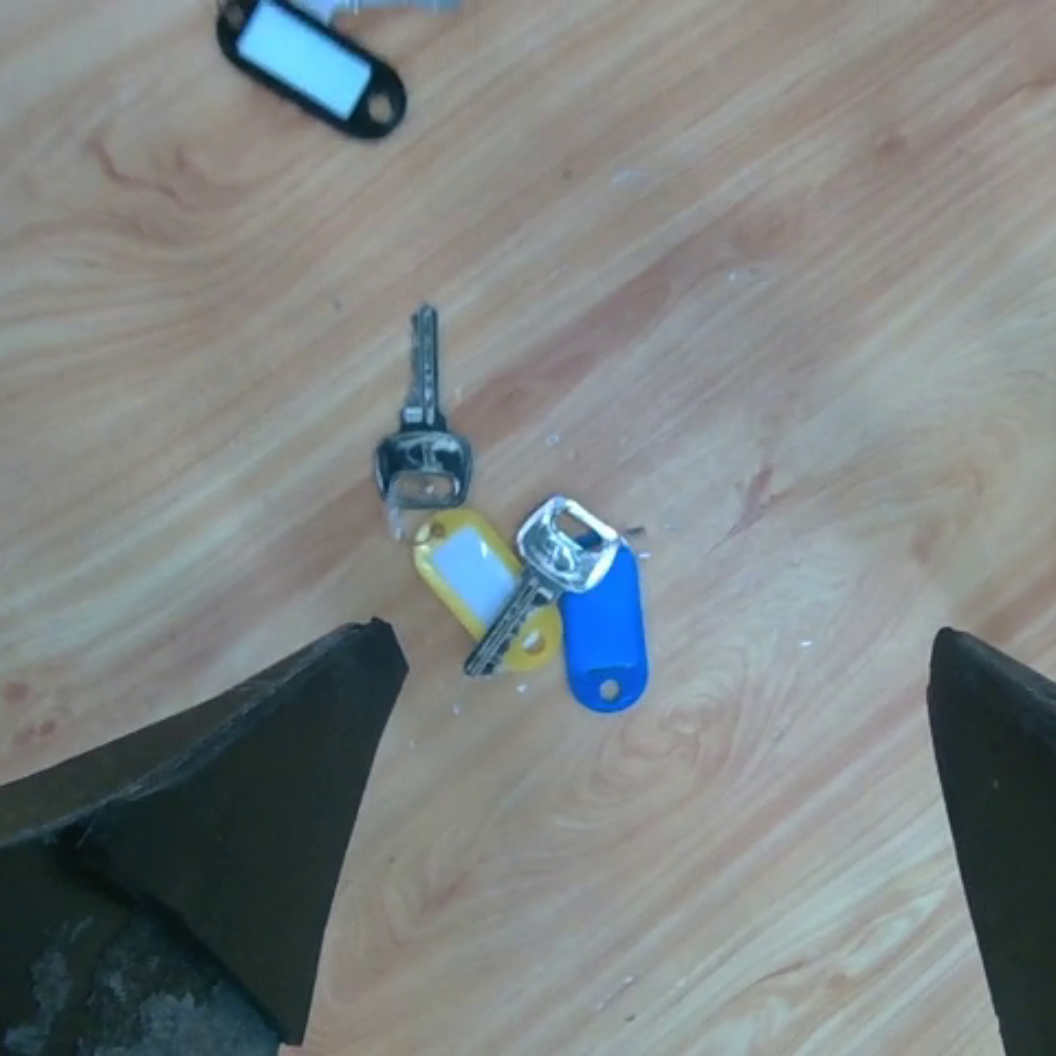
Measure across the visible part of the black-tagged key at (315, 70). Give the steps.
Physical span ~ 3.7 cm
Opposite edges: (243, 70), (397, 70)
Span in the image = 397 - 243 = 154 px
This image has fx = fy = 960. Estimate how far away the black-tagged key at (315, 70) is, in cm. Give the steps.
Distance from the camera = focal length * physical span / span in the image = 960 * 3.7 / 154 = 23.1 cm
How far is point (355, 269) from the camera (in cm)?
24.4
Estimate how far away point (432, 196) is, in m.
0.248
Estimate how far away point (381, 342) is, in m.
0.246
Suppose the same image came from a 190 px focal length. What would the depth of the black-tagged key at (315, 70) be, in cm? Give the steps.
Distance from the camera = focal length * physical span / span in the image = 190 * 3.7 / 154 = 4.6 cm
